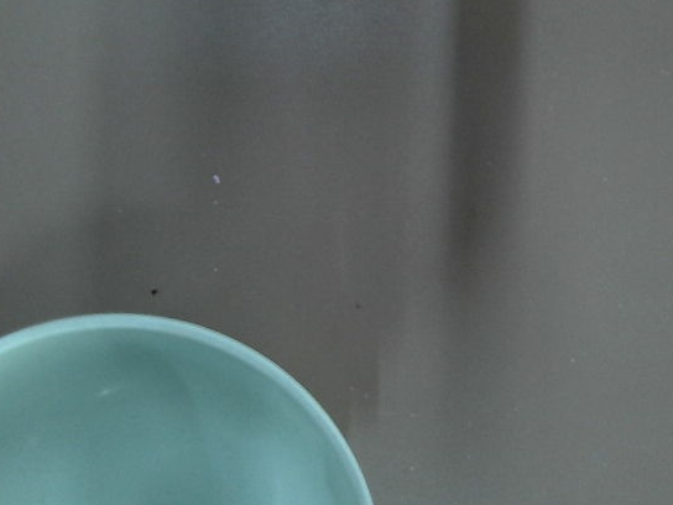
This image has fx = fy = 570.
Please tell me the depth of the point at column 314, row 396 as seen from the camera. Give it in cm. The point at column 314, row 396 sits 19.8 centimetres from the camera.
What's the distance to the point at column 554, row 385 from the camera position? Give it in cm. The camera sees the point at column 554, row 385 at a depth of 20.4 centimetres.
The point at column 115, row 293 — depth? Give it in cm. The distance from the camera to the point at column 115, row 293 comes out to 19.1 centimetres.
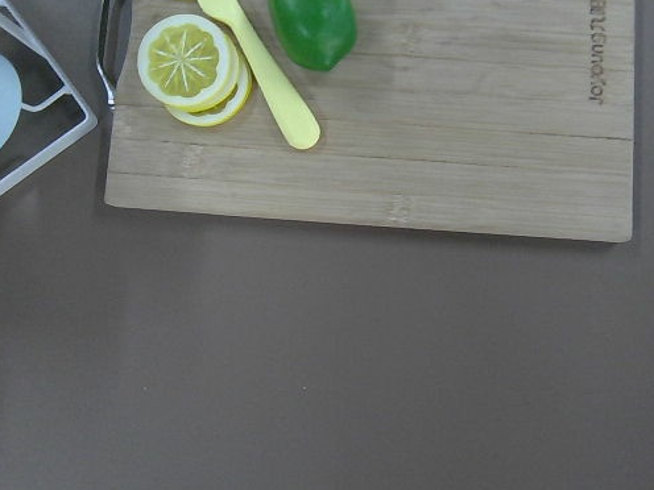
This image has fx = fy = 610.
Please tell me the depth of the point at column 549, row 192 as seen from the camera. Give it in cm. The point at column 549, row 192 sits 37.3 centimetres from the camera.
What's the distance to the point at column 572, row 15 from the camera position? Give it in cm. The camera sees the point at column 572, row 15 at a depth of 37.9 centimetres.
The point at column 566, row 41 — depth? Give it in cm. The distance from the camera to the point at column 566, row 41 comes out to 37.8 centimetres.
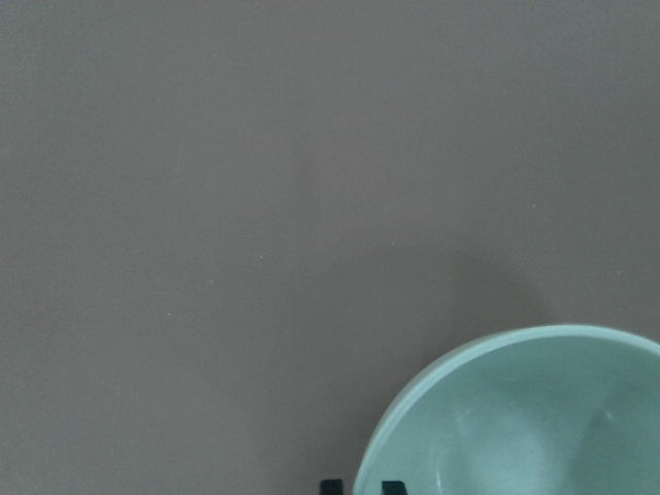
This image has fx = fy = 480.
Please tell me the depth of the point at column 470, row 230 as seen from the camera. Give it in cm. The point at column 470, row 230 sits 20.1 centimetres from the camera.
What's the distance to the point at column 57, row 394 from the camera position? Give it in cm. The camera sees the point at column 57, row 394 at a depth of 19.9 centimetres.
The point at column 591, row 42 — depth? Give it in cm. The distance from the camera to the point at column 591, row 42 comes out to 20.3 centimetres.
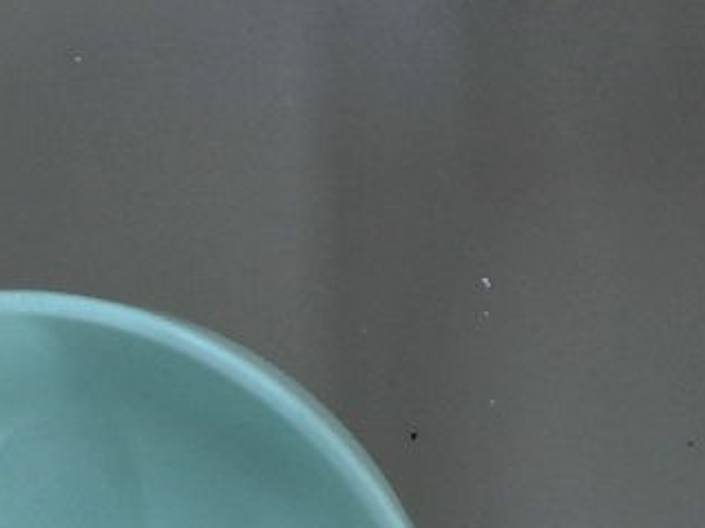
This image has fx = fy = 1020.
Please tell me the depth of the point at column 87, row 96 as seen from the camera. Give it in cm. The point at column 87, row 96 sits 27.3 centimetres from the camera.
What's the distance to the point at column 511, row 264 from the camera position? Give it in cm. The camera sees the point at column 511, row 264 at a depth of 26.5 centimetres.
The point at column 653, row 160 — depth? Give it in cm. The distance from the camera to the point at column 653, row 160 comes out to 26.2 centimetres.
